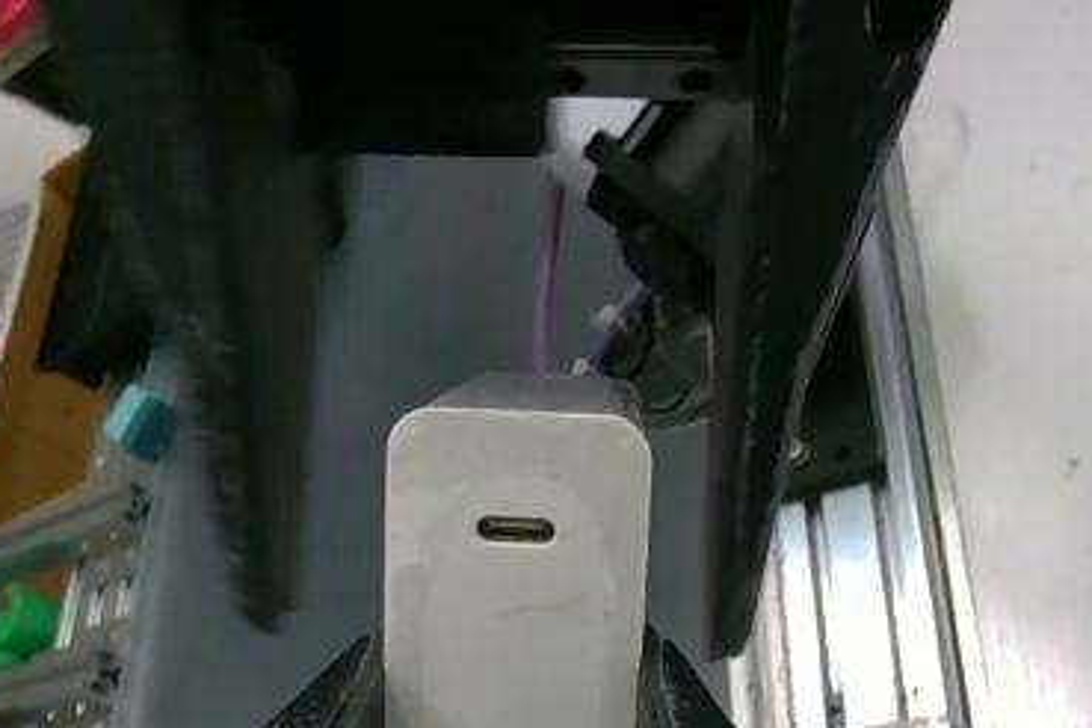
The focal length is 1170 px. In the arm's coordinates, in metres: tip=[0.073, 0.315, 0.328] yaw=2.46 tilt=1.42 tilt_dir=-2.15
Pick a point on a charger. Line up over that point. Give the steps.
Charger: pixel (516, 474)
Going straight down, the gripper lands at: (514, 659)
Gap right in the image ≈ 0.019 m
Gap up in the image ≈ 0.007 m
Image right, in the arm's axes = (cos(yaw), sin(yaw)) = (cos(2.46), sin(2.46)) = (-0.777, 0.630)
Image up, in the arm's axes = (-sin(yaw), cos(yaw)) = (-0.630, -0.777)
Move = gap right × image right + gap up × image up = 0.019 × (-0.777, 0.630) + 0.007 × (-0.630, -0.777) = (-0.019, 0.007) m
Target = tip + move = (0.073, 0.315) + (-0.019, 0.007) = (0.054, 0.322) m
Length of the move = √((-0.019)² + 0.007²) = 0.02025 m
Lined up before moving (within 0.02 m)? 0.02025 ≥ 0.02, so no
